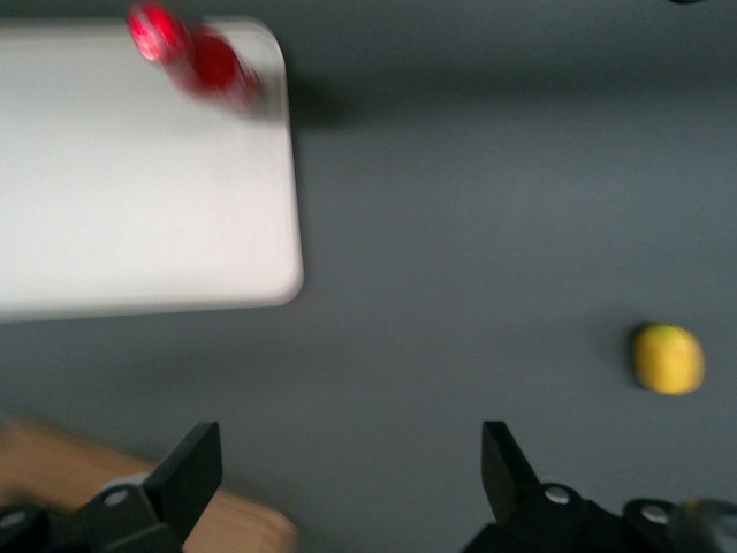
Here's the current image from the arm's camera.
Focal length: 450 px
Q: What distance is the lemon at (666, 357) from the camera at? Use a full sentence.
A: From the lens, the lemon at (666, 357) is about 458 millimeters away.
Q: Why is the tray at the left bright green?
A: The tray is not green; it is white.
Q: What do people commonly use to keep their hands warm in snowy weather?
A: Gloves or mittens
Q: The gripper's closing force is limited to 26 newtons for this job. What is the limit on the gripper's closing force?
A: The closing force is limited to 26 newtons.
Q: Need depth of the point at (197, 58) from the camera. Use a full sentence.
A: Measured from the camera, the point at (197, 58) is 296 millimeters away.
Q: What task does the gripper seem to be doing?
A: It may be moving small objects onto or off the white tray, though the photo doesn't make this certain.
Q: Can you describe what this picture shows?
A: A black gripper is over a grey surface that holds a white tray with a blurry red object on it, a small rounded yellow object and a wooden item.
